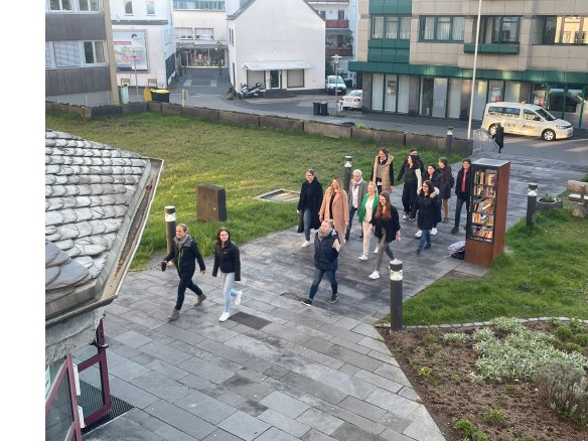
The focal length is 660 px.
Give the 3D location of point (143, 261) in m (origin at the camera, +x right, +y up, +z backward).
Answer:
(-2.98, -0.81, -13.37)

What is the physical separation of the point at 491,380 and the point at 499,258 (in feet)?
15.7

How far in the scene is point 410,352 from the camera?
9.24 m

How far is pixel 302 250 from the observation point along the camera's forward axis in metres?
13.9

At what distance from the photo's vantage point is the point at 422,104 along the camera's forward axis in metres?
36.7

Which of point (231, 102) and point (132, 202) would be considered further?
point (231, 102)

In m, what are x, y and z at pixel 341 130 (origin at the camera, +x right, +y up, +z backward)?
(2.01, 3.78, -27.71)

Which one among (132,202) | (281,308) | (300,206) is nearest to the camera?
(132,202)

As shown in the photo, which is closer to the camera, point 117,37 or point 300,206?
point 300,206

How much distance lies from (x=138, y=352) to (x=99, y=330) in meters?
2.05

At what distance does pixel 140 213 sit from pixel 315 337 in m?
3.78

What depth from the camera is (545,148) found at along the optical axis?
2653cm

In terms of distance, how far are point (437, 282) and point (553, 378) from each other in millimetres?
4308

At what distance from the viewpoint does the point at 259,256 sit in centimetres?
1354

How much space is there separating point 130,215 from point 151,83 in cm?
4800

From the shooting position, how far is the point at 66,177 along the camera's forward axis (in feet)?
23.1

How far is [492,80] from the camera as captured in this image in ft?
110

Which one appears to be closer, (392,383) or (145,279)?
(392,383)

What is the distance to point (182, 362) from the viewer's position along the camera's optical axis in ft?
30.1

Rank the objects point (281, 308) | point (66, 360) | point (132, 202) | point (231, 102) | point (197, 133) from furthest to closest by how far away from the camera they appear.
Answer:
point (231, 102)
point (197, 133)
point (281, 308)
point (132, 202)
point (66, 360)

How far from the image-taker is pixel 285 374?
8.79m

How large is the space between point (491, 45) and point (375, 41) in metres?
7.24

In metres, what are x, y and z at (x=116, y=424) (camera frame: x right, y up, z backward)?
(-2.03, -2.34, -7.75)
